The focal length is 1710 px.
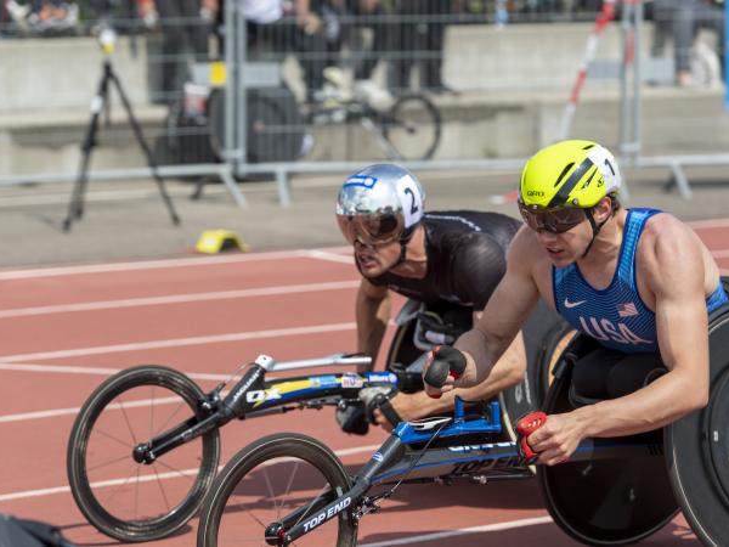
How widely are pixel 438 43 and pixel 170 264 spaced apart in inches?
189

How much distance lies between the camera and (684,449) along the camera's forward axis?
5.51 metres

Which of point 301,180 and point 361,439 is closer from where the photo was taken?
point 361,439

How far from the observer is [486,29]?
17145 millimetres

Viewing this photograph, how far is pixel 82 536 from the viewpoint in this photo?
6.63 meters

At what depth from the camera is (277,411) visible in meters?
6.68

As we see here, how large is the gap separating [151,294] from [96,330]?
1.23 metres

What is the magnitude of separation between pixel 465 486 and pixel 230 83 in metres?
9.16

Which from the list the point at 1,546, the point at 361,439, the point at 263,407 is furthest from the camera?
the point at 361,439

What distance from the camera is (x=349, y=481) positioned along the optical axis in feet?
18.4

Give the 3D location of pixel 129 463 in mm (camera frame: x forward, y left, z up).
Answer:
(7288, 1000, -809)

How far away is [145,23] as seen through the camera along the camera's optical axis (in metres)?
16.2

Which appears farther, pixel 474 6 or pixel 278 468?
pixel 474 6

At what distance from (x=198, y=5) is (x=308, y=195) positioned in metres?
2.24

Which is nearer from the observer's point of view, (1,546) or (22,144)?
(1,546)

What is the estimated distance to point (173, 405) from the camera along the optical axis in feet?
24.0

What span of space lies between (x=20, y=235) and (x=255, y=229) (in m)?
2.02

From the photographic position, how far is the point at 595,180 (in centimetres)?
557

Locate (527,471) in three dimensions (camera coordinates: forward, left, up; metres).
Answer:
(6.15, -0.59, -0.71)

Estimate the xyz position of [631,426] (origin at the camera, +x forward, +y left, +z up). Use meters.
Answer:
(5.40, -0.84, -0.48)

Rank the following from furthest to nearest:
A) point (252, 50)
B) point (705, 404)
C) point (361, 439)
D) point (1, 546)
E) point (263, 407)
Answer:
point (252, 50), point (361, 439), point (263, 407), point (705, 404), point (1, 546)

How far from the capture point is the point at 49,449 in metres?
8.11

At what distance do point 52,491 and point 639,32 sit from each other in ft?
36.0
